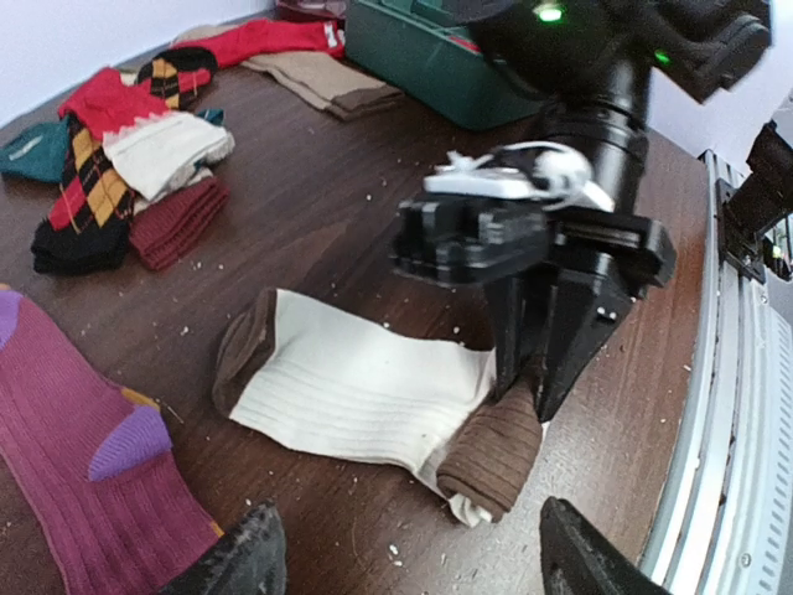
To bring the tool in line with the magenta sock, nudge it left.
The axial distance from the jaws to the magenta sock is 0.045 meters.
